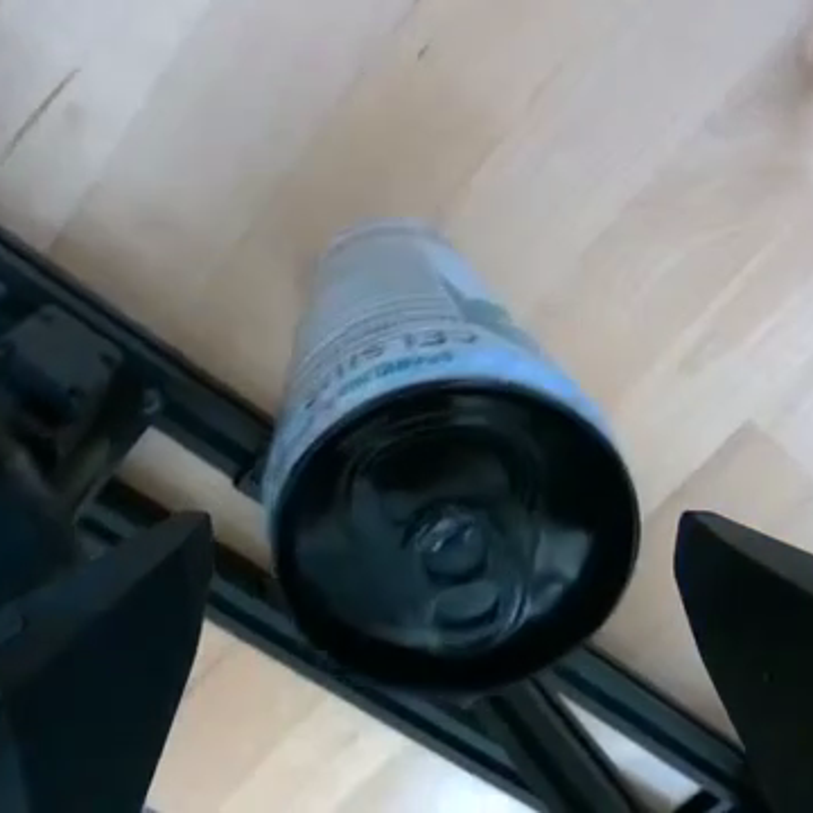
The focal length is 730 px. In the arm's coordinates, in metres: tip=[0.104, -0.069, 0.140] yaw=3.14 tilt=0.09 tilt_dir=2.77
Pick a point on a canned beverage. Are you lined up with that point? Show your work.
Canned beverage: at (443, 461)
Where the gripper would land: (437, 541)
Error right in the picture ≈ 0.000 m
Error up in the picture ≈ 0.014 m
Picture right, in the arm's axes = (cos(yaw), sin(yaw)) = (cos(3.14), sin(3.14)) = (-1.000, 0.002)
Picture up, in the arm's axes = (-sin(yaw), cos(yaw)) = (-0.002, -1.000)
Move = error right × picture right + error up × picture up = 0.000 × (-1.000, 0.002) + 0.014 × (-0.002, -1.000) = (0.000, -0.014) m
Goal = tip + move = (0.104, -0.069) + (0.000, -0.014) = (0.104, -0.083) m
Distance to move = √(0.000² + (-0.014)²) = 0.014 m
Lined up (within 0.02 m)? 0.014 < 0.02, so yes
